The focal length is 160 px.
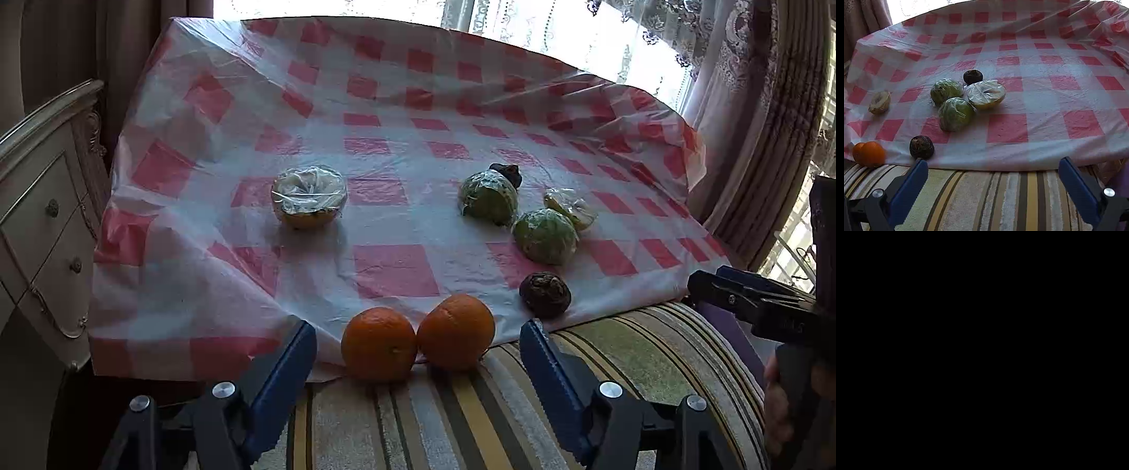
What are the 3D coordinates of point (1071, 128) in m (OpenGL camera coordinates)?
(0.122, -0.019, -0.205)

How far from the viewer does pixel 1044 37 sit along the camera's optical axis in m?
0.516

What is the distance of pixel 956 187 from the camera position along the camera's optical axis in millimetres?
159

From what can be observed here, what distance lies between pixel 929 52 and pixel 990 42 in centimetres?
23.2

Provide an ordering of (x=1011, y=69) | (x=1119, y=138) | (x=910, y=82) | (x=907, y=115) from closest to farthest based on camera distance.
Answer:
(x=1119, y=138), (x=907, y=115), (x=1011, y=69), (x=910, y=82)

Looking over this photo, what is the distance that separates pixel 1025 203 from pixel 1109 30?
0.505 meters

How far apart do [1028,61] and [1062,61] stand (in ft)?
0.298

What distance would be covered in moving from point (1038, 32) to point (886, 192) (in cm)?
63.9

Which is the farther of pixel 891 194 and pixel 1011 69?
pixel 1011 69

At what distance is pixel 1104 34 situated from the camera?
35.3cm

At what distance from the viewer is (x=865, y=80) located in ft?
1.304

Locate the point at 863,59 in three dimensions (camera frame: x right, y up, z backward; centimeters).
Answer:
(-41.5, 18.6, -39.4)

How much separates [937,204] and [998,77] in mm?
274

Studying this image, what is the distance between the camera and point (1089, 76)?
29.2cm

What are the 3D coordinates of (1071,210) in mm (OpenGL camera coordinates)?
(83, -95, -120)

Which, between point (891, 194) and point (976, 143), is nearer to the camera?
point (891, 194)

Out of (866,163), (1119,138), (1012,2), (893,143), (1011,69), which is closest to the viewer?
(1119,138)

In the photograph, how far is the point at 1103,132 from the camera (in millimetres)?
186

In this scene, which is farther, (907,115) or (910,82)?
(910,82)

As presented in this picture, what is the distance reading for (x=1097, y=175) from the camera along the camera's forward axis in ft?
0.531

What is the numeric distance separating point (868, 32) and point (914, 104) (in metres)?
0.630

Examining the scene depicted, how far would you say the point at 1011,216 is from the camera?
0.123 metres

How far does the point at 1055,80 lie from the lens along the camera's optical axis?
0.297 m
